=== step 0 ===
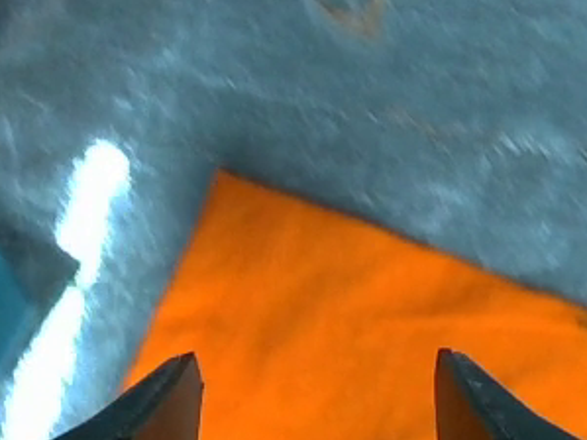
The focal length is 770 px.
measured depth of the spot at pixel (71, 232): 19.5 centimeters
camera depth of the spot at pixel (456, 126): 19.9 centimeters
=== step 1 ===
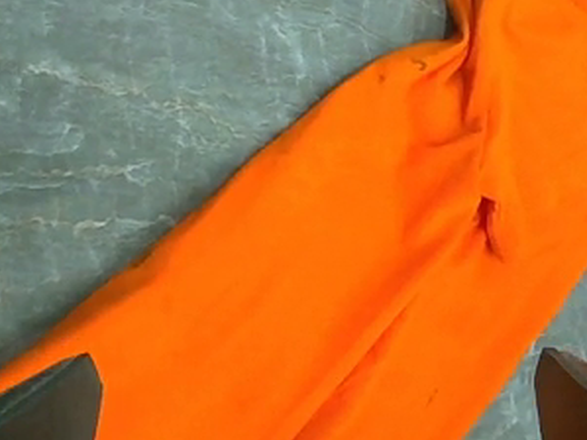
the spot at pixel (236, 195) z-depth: 35.0 centimeters
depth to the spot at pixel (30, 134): 31.1 centimeters
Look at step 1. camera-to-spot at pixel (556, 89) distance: 47.7 centimeters
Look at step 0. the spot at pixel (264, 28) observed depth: 19.2 centimeters
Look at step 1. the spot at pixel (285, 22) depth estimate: 38.5 centimeters
